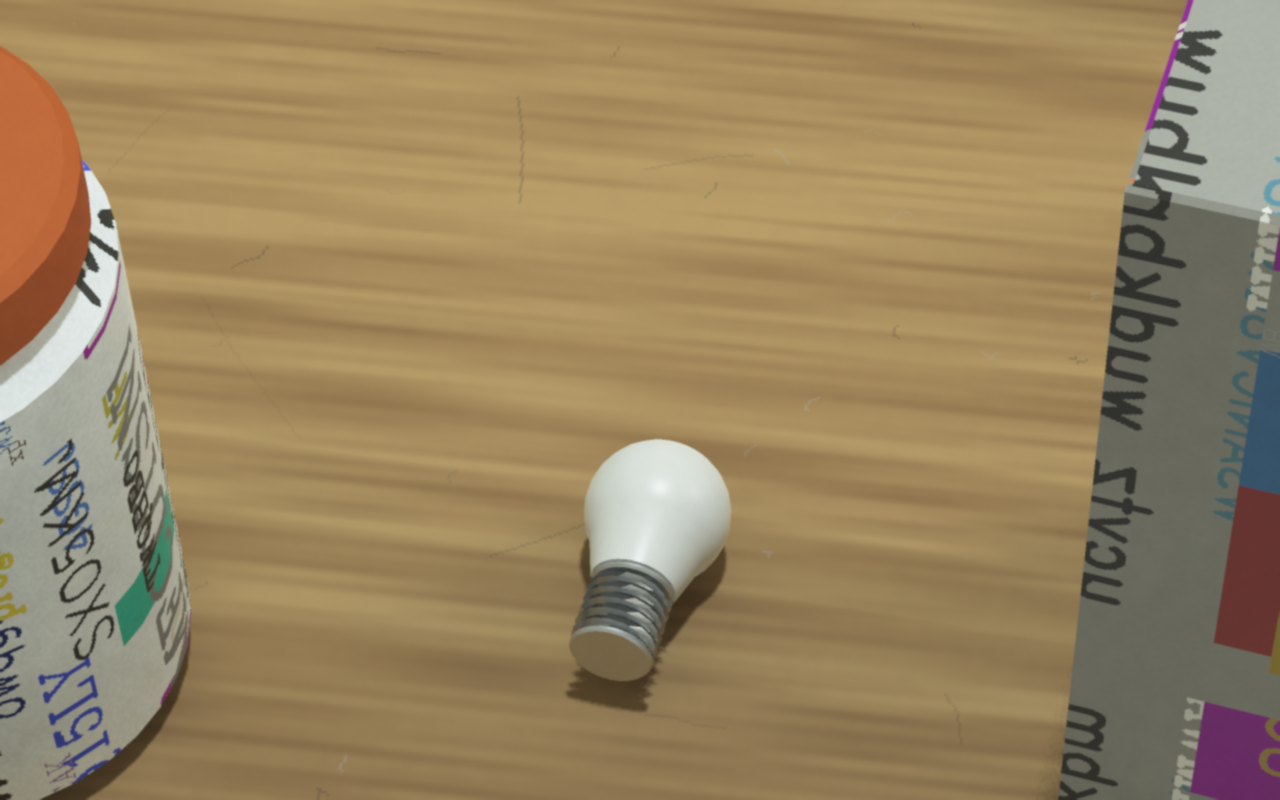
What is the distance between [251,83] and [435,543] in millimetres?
113

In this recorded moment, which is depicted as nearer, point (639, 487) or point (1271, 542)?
point (1271, 542)

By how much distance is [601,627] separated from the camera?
0.573 meters

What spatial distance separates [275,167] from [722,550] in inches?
4.66

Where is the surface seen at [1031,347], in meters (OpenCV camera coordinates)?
(0.067, -0.009, 0.632)

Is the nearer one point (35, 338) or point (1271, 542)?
point (1271, 542)

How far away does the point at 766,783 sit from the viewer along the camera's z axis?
1.891 ft

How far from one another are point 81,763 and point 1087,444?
0.175 m

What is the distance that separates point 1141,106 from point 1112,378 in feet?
0.734

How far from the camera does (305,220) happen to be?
655 millimetres

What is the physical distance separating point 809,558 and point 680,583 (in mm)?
29

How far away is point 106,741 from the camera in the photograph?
57.1 cm

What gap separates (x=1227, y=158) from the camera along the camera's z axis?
42.8 centimetres

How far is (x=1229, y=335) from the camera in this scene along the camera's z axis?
1.441 feet

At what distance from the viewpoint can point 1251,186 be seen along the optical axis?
0.425 meters

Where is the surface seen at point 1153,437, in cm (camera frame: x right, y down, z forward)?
(6.4, 0.5, 45.8)

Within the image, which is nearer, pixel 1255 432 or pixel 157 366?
pixel 1255 432

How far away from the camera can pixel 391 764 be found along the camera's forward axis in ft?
1.904

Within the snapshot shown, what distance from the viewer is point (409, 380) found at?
2.069ft

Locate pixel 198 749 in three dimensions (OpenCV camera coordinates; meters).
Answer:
(-0.070, 0.055, 0.583)

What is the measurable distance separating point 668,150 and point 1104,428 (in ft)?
0.710

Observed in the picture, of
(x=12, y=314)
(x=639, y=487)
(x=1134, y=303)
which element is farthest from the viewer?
(x=639, y=487)

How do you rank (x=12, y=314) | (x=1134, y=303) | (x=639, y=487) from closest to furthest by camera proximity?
(x=1134, y=303)
(x=12, y=314)
(x=639, y=487)
